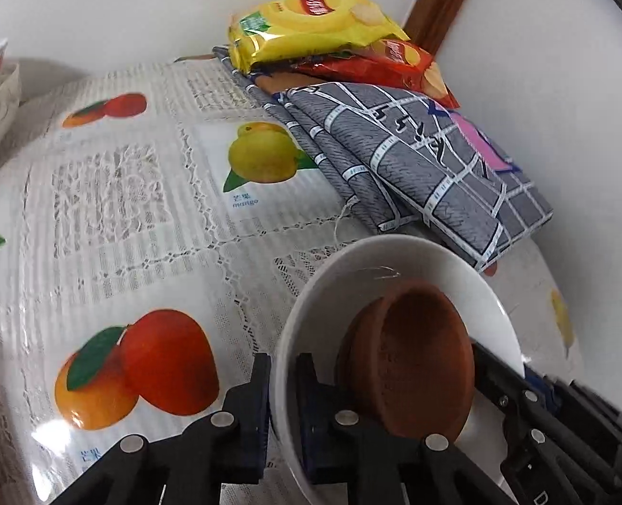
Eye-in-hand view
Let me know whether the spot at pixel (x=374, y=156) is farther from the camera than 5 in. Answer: yep
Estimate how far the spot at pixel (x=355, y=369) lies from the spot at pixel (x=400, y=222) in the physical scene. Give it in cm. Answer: 11.9
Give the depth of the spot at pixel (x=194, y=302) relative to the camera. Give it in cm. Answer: 13.7
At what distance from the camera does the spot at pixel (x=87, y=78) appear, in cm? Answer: 22.8
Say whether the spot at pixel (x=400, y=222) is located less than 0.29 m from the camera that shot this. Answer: yep
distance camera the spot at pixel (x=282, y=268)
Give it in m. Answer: 0.162
